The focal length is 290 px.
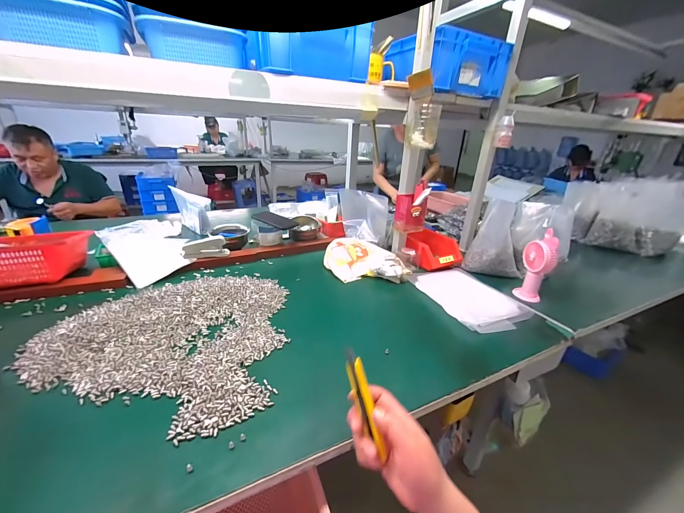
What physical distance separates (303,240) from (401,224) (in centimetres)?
37.3

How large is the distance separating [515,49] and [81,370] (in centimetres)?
123.4

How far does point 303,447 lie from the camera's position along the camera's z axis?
1.273 feet

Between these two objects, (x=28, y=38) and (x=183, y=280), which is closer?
(x=28, y=38)

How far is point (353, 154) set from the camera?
1.06m

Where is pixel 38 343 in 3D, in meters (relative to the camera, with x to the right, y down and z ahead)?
(-0.548, 0.157, 0.522)

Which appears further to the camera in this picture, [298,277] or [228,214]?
[228,214]

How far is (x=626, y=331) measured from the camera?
1.60 m

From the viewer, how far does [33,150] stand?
1495 millimetres

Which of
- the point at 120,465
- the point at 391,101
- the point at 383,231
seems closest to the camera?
the point at 120,465

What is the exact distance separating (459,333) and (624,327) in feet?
5.26

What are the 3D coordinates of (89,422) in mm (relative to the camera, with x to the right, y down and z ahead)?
(-352, 231, 403)

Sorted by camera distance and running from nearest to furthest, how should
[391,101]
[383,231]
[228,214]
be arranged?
1. [391,101]
2. [383,231]
3. [228,214]

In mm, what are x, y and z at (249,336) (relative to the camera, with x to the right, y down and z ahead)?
(-180, 157, 564)

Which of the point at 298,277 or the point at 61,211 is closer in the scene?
the point at 298,277

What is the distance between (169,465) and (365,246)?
67.6cm

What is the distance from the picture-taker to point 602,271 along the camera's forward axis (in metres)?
1.27

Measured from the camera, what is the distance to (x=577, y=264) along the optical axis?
51.54 inches

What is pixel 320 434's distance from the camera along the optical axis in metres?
0.40

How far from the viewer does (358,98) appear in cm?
68.2

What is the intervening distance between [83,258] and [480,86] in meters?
1.20

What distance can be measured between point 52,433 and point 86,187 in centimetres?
197.2

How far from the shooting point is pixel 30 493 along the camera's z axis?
33.0 centimetres
